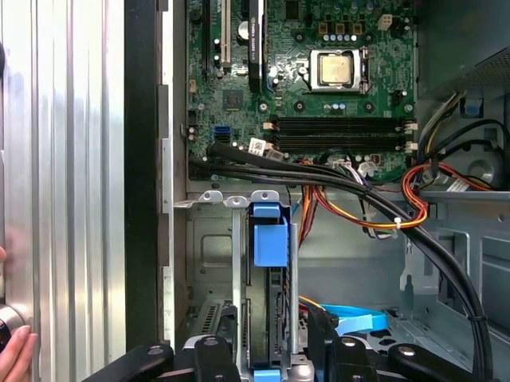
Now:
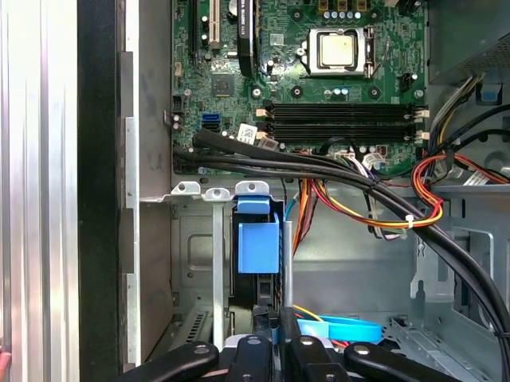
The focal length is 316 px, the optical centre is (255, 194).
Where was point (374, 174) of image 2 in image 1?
[368, 181]
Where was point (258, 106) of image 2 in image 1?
[265, 119]
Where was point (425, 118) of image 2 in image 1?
[414, 131]
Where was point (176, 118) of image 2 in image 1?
[191, 130]
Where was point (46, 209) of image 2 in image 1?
[72, 212]
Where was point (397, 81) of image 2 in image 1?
[389, 97]
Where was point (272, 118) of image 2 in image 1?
[278, 131]
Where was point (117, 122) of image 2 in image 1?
[156, 143]
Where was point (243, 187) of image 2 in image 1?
[257, 195]
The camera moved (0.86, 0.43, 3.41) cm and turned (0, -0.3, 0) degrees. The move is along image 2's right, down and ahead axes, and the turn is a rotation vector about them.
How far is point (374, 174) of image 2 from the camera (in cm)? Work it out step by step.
Same point in image 1: (368, 181)
Lens distortion: small
Corrected for the turn = (368, 181) rotated by (0, 0.3, 0) degrees = (370, 181)
Shift in y = 181 - 174 = 7 px, too small to triangulate
Estimated depth ~ 29.7 cm
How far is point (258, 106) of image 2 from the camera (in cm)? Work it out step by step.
Same point in image 1: (265, 119)
Lens distortion: small
Corrected for the turn = (265, 119) rotated by (0, 0.3, 0) degrees = (267, 119)
Shift in y = 119 - 106 = 13 px
Pixels from centre = 119 - 194 = -75 px
Depth = (focal length * move down - pixels from centre * move ahead) / shift = (316 * 0.43 - (-75) * 3.41) / 13 = (135.88 - (-255.75)) / 13 = 391.63 / 13 = 30.1 cm
